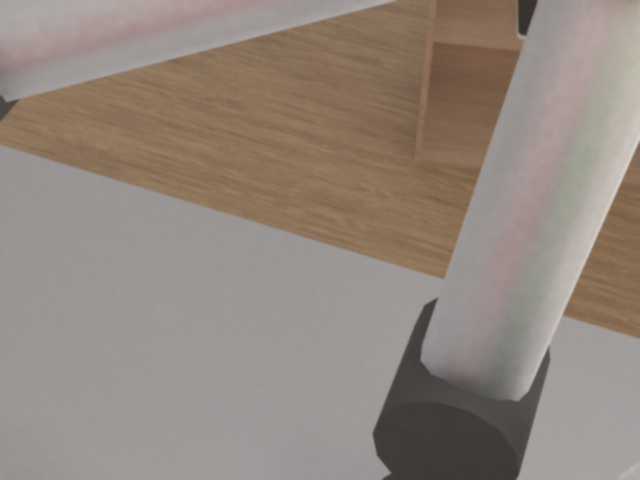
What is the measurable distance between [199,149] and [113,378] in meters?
1.392

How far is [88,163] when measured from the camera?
2287 mm

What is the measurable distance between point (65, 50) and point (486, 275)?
0.765ft

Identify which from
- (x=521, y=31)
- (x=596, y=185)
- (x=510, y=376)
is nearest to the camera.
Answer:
(x=596, y=185)

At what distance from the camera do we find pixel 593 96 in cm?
55.0

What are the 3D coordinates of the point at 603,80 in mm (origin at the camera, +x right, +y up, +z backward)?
(119, 67, -544)

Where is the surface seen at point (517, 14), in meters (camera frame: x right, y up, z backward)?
(0.334, 0.381, -2.182)

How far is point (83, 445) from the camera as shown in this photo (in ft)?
2.998

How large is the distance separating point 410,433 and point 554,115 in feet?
0.736

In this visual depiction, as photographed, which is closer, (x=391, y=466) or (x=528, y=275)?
(x=528, y=275)

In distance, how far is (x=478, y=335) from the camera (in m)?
0.665

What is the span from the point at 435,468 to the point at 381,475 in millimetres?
184

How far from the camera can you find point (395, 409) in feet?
2.303

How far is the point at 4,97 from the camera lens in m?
0.670

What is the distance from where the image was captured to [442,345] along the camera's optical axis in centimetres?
68.9

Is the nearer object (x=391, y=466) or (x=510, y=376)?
(x=510, y=376)

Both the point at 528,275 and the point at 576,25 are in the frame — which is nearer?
the point at 576,25

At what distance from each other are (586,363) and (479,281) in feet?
1.218

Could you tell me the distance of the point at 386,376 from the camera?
97.1cm

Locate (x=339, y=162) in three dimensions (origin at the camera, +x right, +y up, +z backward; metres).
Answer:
(0.035, 0.139, -2.311)

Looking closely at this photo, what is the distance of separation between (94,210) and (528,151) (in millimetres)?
590

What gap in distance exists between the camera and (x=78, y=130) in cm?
235.6

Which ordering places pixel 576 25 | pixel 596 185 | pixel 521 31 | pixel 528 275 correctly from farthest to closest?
pixel 521 31 > pixel 528 275 > pixel 596 185 > pixel 576 25
